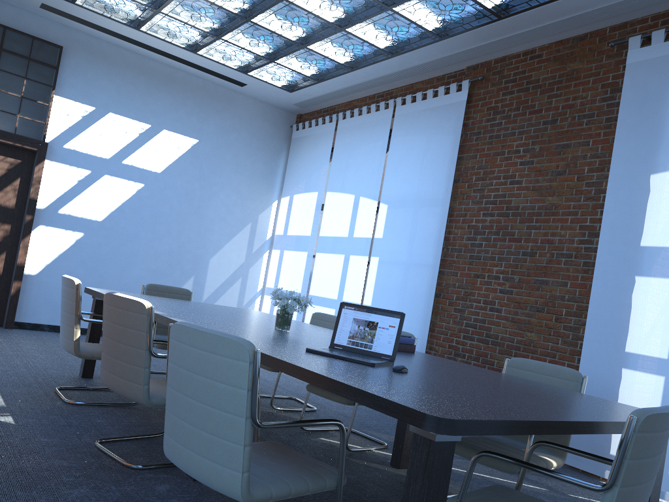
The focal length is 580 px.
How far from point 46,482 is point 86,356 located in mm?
1609

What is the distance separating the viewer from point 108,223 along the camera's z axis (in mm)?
8064

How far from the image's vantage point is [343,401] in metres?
4.24

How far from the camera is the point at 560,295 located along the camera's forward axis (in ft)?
17.5

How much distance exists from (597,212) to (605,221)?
0.18 metres

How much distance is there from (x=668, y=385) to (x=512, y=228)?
82.5 inches

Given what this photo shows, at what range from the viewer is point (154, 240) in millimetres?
8462

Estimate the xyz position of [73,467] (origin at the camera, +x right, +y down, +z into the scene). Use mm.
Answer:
(-1371, 1013, 3041)

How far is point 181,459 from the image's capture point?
219cm

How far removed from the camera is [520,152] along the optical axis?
19.5ft

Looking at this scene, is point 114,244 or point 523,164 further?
point 114,244

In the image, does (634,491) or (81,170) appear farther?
(81,170)

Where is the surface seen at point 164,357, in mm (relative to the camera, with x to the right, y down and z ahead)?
(-928, 455, 3170)

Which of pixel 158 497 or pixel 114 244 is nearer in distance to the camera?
pixel 158 497

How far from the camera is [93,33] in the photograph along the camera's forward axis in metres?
7.69

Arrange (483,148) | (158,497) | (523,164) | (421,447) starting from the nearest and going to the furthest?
1. (421,447)
2. (158,497)
3. (523,164)
4. (483,148)

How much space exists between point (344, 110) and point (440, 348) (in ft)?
13.5

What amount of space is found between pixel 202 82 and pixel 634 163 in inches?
245

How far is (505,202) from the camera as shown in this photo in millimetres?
5984

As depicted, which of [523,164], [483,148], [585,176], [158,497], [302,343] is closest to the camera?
[158,497]

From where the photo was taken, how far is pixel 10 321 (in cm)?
737

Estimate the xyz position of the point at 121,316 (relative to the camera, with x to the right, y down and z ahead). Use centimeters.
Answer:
(-119, 23, 323)

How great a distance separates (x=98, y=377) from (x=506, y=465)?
3.86 metres
